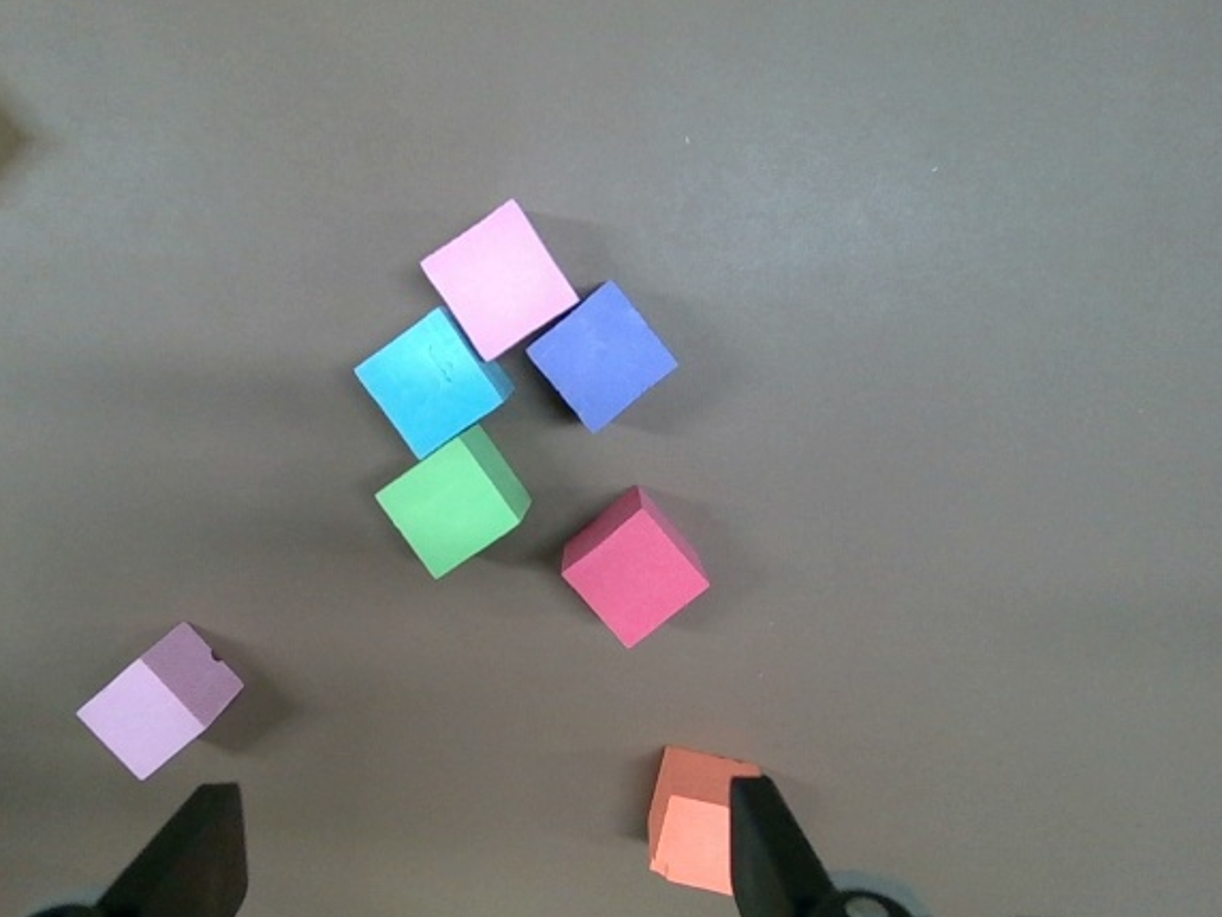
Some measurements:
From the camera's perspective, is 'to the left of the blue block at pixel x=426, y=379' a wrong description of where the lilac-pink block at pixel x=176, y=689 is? no
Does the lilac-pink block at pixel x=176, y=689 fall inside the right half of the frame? no
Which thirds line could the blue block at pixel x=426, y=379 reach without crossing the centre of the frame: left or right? left
